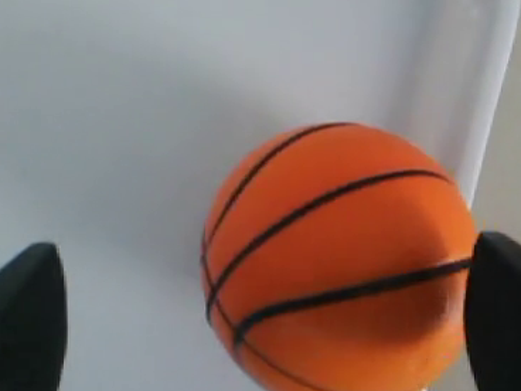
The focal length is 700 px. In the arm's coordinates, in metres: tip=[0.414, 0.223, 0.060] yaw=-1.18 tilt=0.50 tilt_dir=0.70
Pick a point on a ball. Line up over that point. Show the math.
Ball: at (340, 267)
Spot straight below the gripper: (267, 285)
Gap right in the image ~ 0.013 m
Gap up in the image ~ 0.003 m
Image right, in the arm's axes = (cos(yaw), sin(yaw)) = (cos(-1.18), sin(-1.18)) = (0.381, -0.925)
Image up, in the arm's axes = (-sin(yaw), cos(yaw)) = (0.925, 0.381)
Move = gap right * image right + gap up * image up = 0.013 * (0.381, -0.925) + 0.003 * (0.925, 0.381) = (0.008, -0.011) m
New position = tip + move = (0.414, 0.223) + (0.008, -0.011) = (0.422, 0.212) m
Distance to move = sqrt(0.008**2 + (-0.011)**2) = 0.014 m
Already lined up (within 0.02 m)? 0.014 < 0.02, so yes
